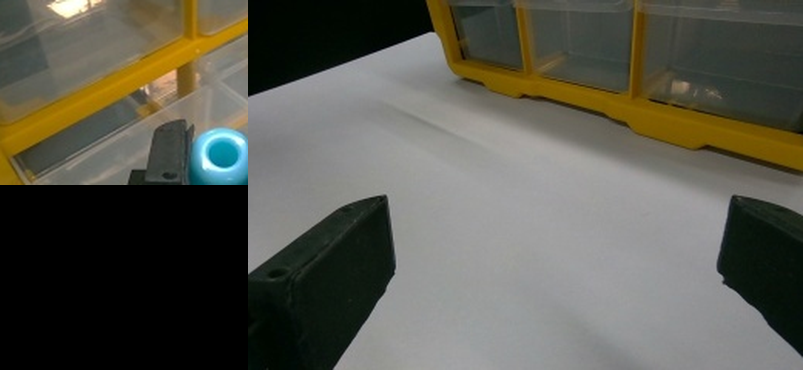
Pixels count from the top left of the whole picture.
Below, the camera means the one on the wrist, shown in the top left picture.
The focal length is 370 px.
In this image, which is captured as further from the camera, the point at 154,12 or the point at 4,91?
the point at 154,12

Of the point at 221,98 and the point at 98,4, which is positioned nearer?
the point at 98,4

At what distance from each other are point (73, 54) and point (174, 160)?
4.20 inches

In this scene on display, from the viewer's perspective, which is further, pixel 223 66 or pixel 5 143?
pixel 223 66

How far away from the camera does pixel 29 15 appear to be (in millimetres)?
156

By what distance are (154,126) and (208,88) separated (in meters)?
0.041

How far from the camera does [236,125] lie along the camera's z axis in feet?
0.671

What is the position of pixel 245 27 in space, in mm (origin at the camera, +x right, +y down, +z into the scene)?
(78, -41, 229)

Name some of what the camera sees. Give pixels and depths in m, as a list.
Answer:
- bead [223,163]: 0.095 m
- open drawer [102,172]: 0.198 m

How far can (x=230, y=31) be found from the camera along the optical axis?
0.730ft

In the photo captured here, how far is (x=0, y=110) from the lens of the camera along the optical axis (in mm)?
170

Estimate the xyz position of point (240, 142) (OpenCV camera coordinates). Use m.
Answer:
(0.030, 0.013, 0.091)

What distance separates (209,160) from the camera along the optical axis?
9.3cm

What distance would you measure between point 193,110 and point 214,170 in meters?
0.128

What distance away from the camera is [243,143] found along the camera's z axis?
91 mm

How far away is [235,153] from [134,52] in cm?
11.5

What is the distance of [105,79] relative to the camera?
0.637 feet

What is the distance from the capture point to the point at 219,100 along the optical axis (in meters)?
0.210
